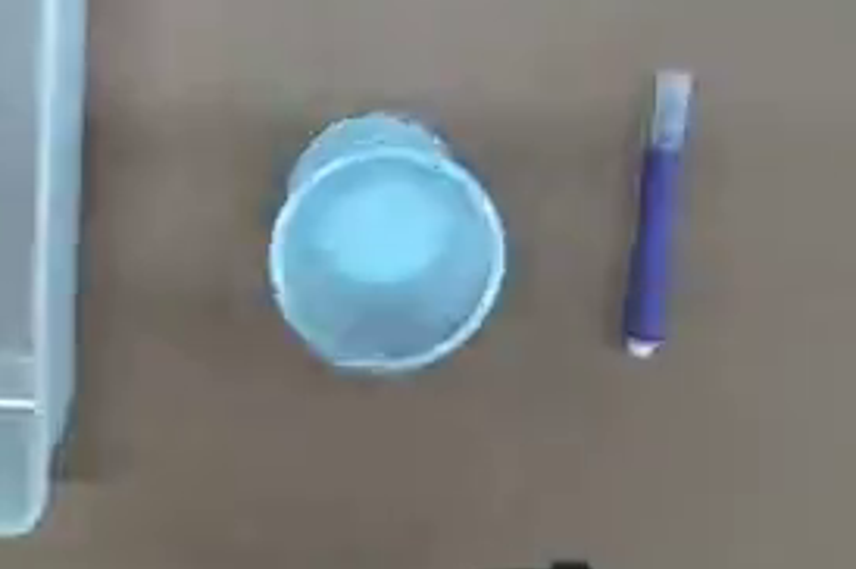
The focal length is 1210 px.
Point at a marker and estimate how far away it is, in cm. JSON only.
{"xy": [648, 286], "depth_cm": 56.1}
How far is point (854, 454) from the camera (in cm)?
58.9
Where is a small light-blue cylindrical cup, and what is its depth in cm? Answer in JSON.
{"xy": [385, 239], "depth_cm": 53.4}
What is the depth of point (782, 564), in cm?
60.4
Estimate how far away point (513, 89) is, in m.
0.550
